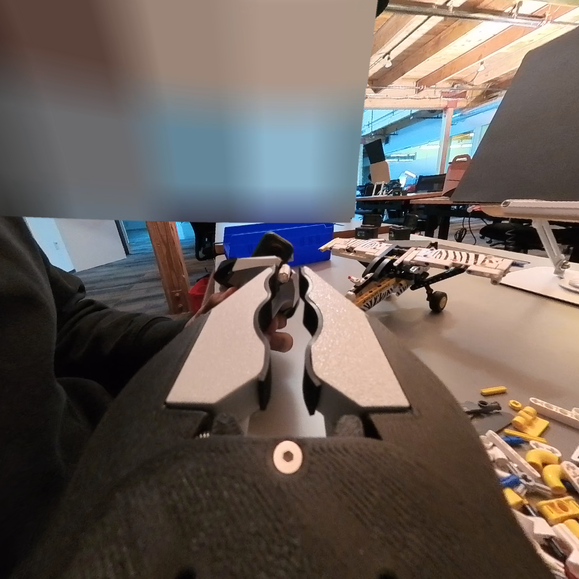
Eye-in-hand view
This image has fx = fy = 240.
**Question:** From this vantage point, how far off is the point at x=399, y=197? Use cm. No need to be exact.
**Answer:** 244 cm

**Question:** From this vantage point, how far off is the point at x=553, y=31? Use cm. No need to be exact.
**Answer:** 399 cm

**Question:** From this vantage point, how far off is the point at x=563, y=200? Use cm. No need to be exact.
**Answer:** 35 cm

